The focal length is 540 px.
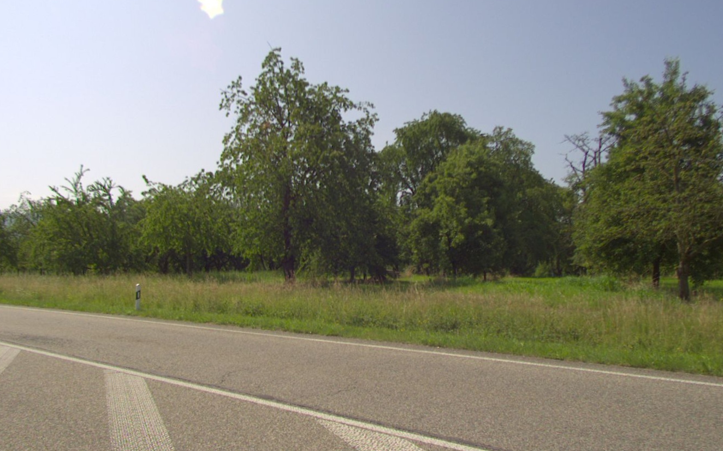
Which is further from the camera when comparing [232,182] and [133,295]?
[232,182]

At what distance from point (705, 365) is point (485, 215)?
23.0 m

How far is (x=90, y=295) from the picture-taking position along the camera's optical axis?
2289 centimetres

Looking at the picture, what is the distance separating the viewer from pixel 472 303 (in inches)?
513

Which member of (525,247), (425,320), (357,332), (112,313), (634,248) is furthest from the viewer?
(525,247)

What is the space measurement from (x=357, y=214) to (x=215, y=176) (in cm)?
639

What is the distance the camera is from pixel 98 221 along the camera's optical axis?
35828mm

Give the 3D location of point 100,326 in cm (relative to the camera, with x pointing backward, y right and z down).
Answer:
(-1334, -669, 250)

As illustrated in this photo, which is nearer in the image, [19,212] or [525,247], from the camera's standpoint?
[525,247]

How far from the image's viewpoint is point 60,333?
11.9 m

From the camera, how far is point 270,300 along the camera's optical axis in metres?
16.2

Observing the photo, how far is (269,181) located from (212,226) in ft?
35.2

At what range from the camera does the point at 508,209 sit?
101 feet

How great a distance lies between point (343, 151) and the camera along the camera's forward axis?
77.6 feet

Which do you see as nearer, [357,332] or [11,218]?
[357,332]

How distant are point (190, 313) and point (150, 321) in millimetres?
1179

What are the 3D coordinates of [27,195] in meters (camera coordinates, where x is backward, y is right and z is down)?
(-51.00, -32.66, -2.90)

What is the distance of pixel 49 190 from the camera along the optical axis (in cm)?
3612

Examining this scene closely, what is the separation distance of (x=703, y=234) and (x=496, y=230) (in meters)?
9.55

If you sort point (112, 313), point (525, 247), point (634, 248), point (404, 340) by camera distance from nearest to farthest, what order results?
point (404, 340) < point (112, 313) < point (634, 248) < point (525, 247)

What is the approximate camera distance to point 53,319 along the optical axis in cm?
1518

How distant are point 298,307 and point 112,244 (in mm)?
24916

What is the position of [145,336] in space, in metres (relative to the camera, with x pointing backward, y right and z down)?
(-11.34, -4.66, 2.32)
